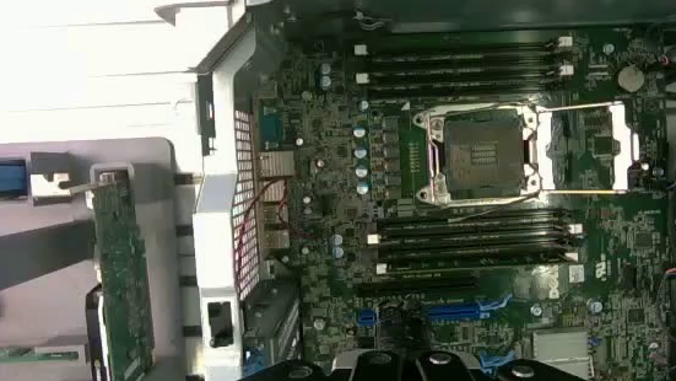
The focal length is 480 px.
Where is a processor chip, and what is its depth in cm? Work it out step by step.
Position in the image: (483, 150)
Edge pixels: (445, 154), (523, 154)
Apparent span = 523 − 445 = 78 px
Physical span ≈ 5.8 cm
Distance = focal length × physical span / apparent span = 480 × 5.8 / 78 = 35.7 cm
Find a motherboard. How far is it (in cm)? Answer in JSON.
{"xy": [470, 178], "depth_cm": 35.8}
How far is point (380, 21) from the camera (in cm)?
32.8
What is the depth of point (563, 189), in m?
0.36
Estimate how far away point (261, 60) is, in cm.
27.1
